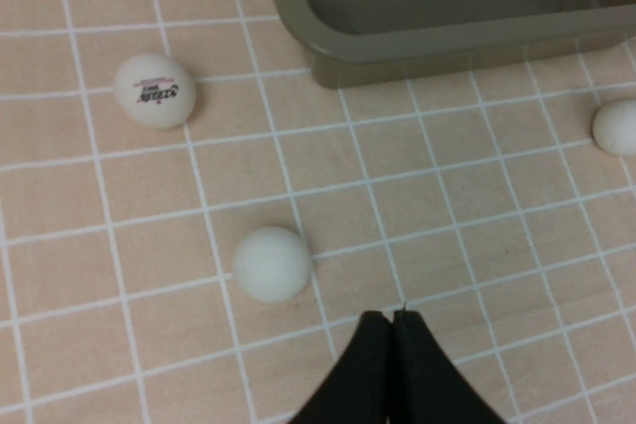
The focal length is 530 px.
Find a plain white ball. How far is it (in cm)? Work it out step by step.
Location: (273, 258)
Edge pixels: (245, 292), (299, 237)
Size in pixels = √((299 - 245)² + (292 - 237)²) = 77 px
Physical size ≈ 3.8 cm
Depth = focal length × physical size / size in pixels = 530 × 3.8 / 77 = 26.2 cm
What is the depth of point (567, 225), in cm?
35.7
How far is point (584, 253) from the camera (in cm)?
35.4
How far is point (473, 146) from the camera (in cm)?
35.5
